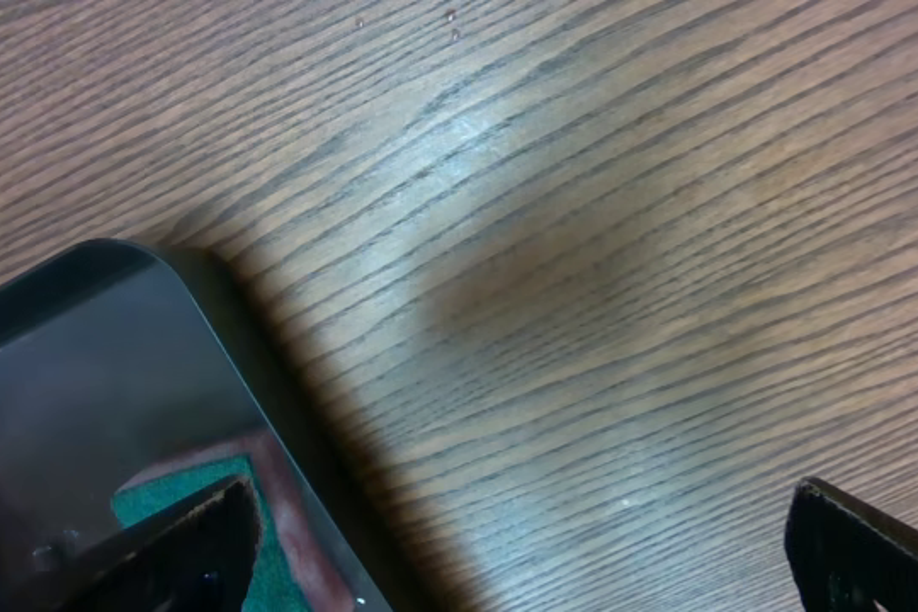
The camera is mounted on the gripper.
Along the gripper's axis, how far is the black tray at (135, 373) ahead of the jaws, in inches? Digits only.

4.5

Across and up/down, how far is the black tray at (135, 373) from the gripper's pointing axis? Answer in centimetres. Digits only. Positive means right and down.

(-15.4, 4.4)

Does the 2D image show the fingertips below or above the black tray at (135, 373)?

below

